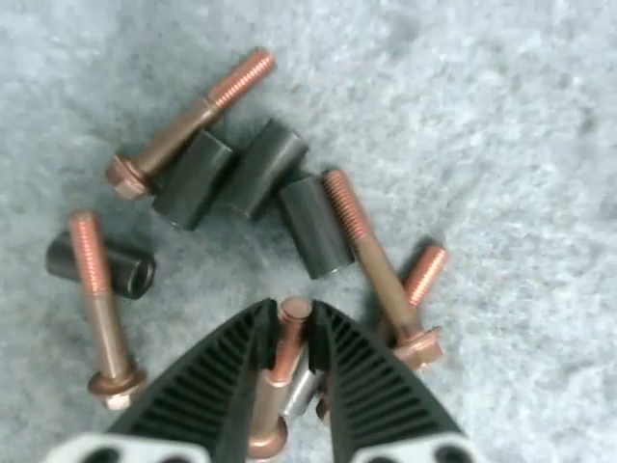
Which is further into the scene, the point at (192, 419) or the point at (288, 70)?
[A] the point at (288, 70)
[B] the point at (192, 419)
A
Compute the depth of the point at (230, 401) in camera coordinates.
[A] 14.0 centimetres
[B] 8.8 centimetres
[C] 35.1 centimetres
[D] 22.2 centimetres
B
What's the depth to the point at (555, 259)?
[A] 6.0 centimetres
[B] 25.1 centimetres
[C] 9.6 centimetres
[D] 15.6 centimetres
D
Depth to the point at (93, 444), please.
[A] 13.1 centimetres
[B] 44.9 centimetres
[C] 24.3 centimetres
[D] 7.1 centimetres
D
